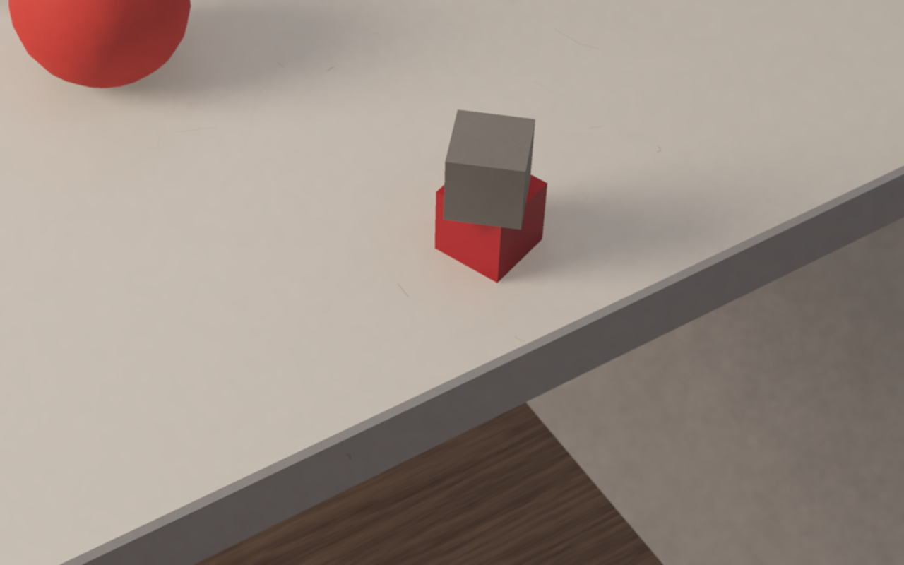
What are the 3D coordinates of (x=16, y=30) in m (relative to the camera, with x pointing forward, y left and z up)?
(0.589, 0.157, 0.091)

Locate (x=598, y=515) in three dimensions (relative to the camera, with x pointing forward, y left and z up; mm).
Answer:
(1463, -131, -208)

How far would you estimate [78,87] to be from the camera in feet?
2.010

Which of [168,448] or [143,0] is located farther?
[143,0]

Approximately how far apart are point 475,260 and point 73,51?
0.533ft

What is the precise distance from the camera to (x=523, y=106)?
2.006ft

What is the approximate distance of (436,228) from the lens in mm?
552

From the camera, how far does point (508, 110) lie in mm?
610

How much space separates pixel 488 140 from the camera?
20.47 inches

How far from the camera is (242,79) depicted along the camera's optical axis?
2.028ft

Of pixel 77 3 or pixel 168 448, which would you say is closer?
pixel 168 448

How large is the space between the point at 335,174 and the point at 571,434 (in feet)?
3.070

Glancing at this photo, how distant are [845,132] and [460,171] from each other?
0.171 m

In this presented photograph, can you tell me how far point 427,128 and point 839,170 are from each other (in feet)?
0.493

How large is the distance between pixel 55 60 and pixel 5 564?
19.7 cm

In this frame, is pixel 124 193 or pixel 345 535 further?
pixel 345 535

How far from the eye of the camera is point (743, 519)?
4.185 feet

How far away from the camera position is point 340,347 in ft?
1.731

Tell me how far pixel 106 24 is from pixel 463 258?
15.1 centimetres

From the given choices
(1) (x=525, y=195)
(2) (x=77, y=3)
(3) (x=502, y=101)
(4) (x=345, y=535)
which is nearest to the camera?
(1) (x=525, y=195)

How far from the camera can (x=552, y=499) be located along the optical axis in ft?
4.835

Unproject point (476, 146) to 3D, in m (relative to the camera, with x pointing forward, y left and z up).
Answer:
(0.518, -0.008, 0.043)

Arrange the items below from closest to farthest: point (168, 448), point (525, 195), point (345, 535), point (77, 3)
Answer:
point (168, 448)
point (525, 195)
point (77, 3)
point (345, 535)
